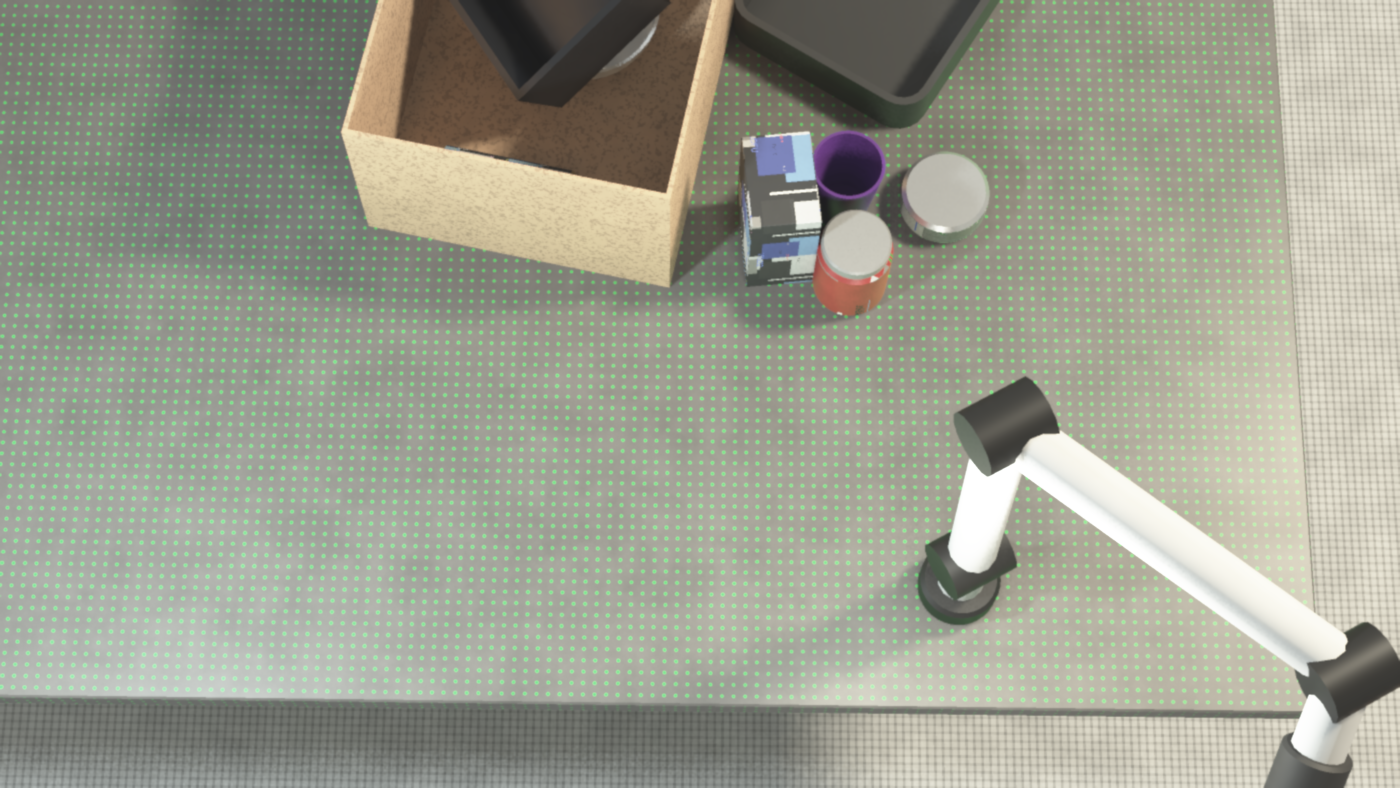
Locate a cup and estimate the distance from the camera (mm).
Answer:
[847, 172], 2453 mm

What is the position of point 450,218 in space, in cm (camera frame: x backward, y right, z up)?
(-239.4, -23.7, 16.6)

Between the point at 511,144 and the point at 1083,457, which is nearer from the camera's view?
the point at 1083,457

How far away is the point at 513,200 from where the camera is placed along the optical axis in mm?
2317

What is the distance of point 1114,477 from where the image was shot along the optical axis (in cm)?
192.9

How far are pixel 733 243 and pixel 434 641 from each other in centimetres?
48.4

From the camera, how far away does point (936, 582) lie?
2.318 meters

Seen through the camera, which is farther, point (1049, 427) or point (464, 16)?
point (464, 16)

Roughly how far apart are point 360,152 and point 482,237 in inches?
7.19

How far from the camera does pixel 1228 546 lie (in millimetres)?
2369

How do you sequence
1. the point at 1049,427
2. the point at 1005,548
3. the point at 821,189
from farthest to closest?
the point at 821,189 > the point at 1005,548 > the point at 1049,427

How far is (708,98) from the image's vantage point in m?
2.440

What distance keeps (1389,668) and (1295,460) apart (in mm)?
501

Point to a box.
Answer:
(778, 208)

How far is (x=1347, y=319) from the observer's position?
344.3 centimetres

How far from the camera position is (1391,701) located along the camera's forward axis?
3.277 m

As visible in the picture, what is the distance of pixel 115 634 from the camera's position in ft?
7.639

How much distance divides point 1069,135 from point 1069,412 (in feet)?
0.947

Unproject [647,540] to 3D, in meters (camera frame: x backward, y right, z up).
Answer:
(-2.363, -0.049, -0.137)
